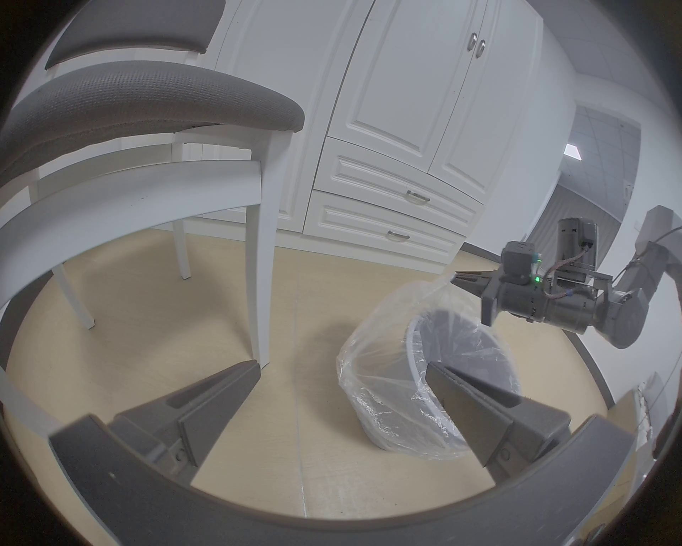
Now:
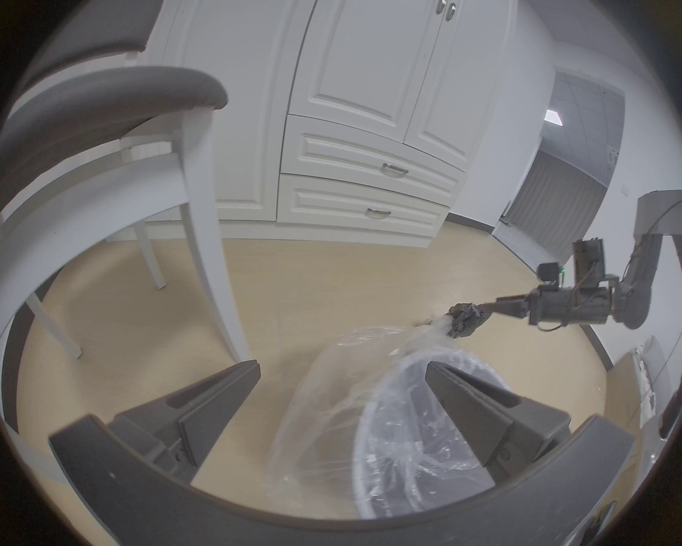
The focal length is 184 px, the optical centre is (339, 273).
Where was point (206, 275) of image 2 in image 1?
[256, 269]
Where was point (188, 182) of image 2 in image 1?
[263, 188]
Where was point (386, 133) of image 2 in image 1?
[413, 162]
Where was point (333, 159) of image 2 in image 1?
[362, 182]
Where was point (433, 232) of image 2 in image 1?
[448, 259]
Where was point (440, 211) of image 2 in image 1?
[456, 240]
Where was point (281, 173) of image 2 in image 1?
[314, 189]
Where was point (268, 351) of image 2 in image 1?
[283, 352]
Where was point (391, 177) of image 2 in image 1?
[413, 204]
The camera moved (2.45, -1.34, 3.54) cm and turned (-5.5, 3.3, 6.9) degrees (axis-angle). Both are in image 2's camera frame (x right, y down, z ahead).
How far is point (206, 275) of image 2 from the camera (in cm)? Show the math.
In image 1: (256, 269)
Lens distortion: too large to triangulate
Depth by eye ≈ 15.6 cm
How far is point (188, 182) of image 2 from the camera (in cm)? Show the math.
In image 1: (263, 188)
Lens distortion: too large to triangulate
Depth by eye ≈ 10.2 cm
